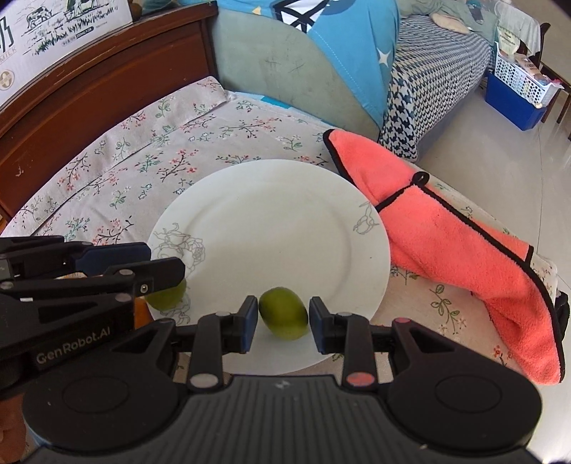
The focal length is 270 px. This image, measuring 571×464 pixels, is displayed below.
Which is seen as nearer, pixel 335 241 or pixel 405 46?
pixel 335 241

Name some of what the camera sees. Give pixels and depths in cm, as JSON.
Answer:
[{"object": "coral towel", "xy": [446, 243], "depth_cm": 18.8}, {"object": "oval green fruit", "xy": [284, 318], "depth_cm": 13.4}, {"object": "white plate", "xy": [271, 214], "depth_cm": 24.3}]

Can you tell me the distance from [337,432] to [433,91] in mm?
669

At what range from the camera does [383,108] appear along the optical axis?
0.30m

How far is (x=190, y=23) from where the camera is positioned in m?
0.31

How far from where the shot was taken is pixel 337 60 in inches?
10.47

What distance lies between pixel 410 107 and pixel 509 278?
12.35 inches

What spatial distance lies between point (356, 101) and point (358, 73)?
41 mm

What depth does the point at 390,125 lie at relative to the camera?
1.252 feet

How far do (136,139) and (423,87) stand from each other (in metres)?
0.54

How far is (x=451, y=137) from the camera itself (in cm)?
89.0

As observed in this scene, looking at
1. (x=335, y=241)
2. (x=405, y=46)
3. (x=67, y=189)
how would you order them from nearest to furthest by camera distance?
(x=335, y=241)
(x=67, y=189)
(x=405, y=46)

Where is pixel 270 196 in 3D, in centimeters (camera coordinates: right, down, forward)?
(-1.2, -4.3, 25.7)

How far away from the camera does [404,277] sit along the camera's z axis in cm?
20.5

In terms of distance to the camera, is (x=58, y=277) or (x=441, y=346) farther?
(x=58, y=277)

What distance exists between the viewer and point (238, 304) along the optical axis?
196 mm

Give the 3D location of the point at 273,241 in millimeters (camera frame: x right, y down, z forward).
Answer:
(-8, 1, 227)

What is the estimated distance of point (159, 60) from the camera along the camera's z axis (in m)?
0.33
